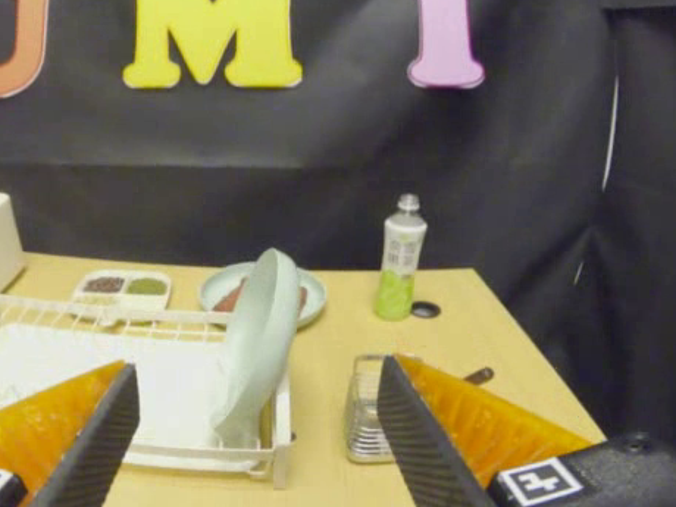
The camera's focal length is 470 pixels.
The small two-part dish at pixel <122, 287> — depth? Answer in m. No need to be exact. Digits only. 0.70
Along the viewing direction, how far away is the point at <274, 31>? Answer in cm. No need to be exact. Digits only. 77
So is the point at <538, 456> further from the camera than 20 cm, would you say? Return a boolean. false
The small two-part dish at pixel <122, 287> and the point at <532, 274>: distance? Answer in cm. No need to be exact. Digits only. 88
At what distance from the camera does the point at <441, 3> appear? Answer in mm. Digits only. 784
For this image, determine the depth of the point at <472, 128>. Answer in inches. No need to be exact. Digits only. 36
